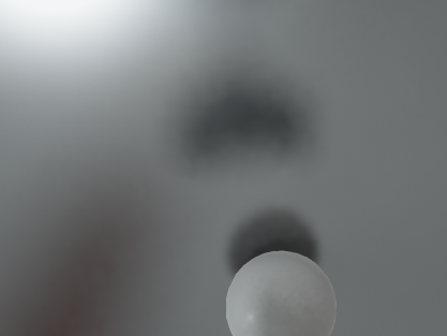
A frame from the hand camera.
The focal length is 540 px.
the ball at [281, 307] depth (centimeters)	17.5
the surface at [80, 27] depth (centimeters)	18.2
the surface at [305, 134] depth (centimeters)	19.3
the surface at [212, 12] depth (centimeters)	17.9
the surface at [1, 186] depth (centimeters)	20.1
the surface at [431, 6] depth (centimeters)	17.7
true distance the ball at [281, 307] to the surface at [305, 134] (centimeters)	6.1
depth reading for the surface at [155, 186] (centimeters)	20.1
